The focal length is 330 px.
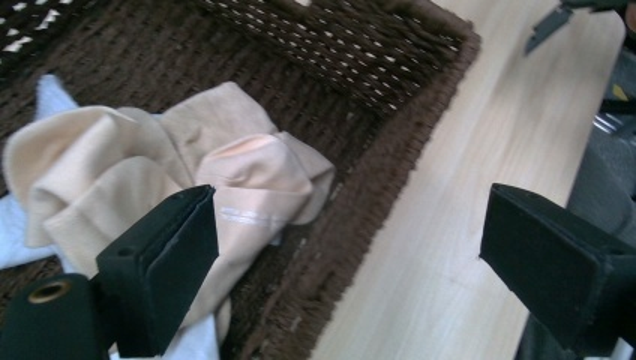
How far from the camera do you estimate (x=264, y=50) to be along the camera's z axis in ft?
0.865

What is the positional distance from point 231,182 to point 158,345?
5.40 inches

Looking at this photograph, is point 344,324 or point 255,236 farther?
point 344,324

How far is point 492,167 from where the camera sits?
288mm

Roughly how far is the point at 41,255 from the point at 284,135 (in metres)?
0.166

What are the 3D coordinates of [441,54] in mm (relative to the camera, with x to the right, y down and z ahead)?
(66, -68, 174)

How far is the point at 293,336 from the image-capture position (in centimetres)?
12.7

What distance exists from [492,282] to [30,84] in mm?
373

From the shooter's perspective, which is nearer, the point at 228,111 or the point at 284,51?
the point at 228,111

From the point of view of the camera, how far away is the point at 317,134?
10.10 inches

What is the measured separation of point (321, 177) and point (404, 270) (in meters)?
0.097

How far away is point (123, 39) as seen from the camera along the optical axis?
0.245 m

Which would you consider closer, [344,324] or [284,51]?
[344,324]

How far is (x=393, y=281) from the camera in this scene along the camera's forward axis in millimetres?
246

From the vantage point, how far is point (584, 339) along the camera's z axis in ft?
0.212

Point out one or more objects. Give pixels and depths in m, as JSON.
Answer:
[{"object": "white cloth", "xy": [47, 98], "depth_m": 0.191}, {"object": "crumpled beige cloth", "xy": [152, 180], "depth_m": 0.180}]

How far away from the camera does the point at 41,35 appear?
23.2 centimetres

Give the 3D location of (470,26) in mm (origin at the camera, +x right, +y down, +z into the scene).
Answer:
(75, -76, 159)
